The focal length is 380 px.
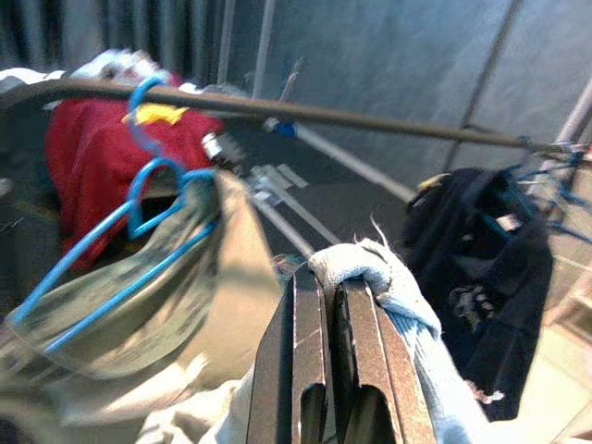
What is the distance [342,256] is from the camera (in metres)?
0.096

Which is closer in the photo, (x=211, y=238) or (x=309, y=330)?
(x=309, y=330)

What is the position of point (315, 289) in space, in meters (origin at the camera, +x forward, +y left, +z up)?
(0.088, -0.004, -0.016)

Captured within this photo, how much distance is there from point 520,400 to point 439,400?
0.877 m

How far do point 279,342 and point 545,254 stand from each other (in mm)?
783

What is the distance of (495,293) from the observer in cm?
73.8

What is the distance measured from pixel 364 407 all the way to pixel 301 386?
1.3 centimetres

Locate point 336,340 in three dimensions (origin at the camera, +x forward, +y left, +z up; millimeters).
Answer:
(82, -9, -26)

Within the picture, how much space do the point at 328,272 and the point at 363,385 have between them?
0.031 meters

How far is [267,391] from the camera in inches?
2.64

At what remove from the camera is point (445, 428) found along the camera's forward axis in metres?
0.089

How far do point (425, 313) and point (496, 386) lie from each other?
0.830 metres

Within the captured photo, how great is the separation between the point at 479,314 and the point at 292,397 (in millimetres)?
803

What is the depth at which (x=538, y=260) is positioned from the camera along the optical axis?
700mm

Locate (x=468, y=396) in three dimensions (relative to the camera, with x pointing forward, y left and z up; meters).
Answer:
(0.099, -0.046, -0.047)

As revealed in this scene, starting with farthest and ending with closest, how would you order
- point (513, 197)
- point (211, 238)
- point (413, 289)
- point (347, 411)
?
1. point (513, 197)
2. point (211, 238)
3. point (413, 289)
4. point (347, 411)

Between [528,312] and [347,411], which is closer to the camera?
[347,411]

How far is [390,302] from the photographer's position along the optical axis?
93mm

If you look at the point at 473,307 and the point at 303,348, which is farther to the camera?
the point at 473,307

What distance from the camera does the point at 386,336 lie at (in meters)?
0.077

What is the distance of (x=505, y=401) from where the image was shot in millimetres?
778

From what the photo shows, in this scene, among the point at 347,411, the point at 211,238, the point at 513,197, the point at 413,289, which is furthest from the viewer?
the point at 513,197

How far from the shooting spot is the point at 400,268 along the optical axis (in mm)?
105
